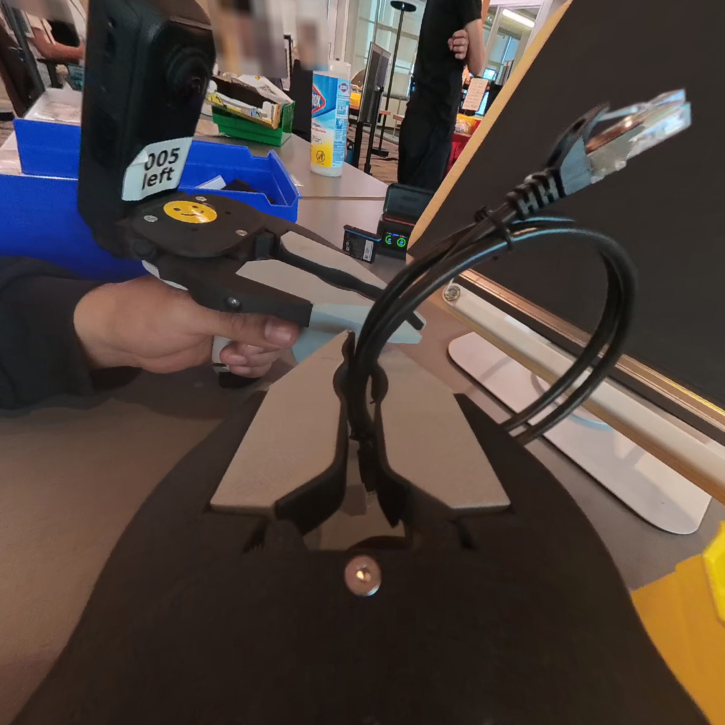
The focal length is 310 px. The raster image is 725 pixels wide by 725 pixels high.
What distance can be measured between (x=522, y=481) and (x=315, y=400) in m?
0.06

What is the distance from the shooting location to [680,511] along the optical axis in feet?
0.72

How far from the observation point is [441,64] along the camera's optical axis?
53.73 inches

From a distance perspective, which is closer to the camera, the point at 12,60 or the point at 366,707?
the point at 366,707

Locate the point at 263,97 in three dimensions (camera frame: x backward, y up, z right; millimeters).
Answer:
(-831, 711, -265)

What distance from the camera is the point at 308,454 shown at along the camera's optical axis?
75 mm

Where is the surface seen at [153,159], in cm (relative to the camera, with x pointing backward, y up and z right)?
(-14.6, 9.6, -9.9)

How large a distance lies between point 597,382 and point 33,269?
0.33m

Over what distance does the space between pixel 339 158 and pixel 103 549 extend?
0.87m

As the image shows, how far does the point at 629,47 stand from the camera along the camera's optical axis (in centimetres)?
18.9

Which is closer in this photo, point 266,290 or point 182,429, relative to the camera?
point 266,290

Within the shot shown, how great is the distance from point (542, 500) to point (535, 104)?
27.2 cm

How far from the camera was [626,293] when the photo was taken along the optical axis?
11.0 centimetres

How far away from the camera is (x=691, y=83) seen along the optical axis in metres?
0.17

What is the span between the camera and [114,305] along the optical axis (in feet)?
0.61

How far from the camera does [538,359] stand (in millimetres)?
184

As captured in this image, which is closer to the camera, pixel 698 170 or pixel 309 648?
pixel 309 648
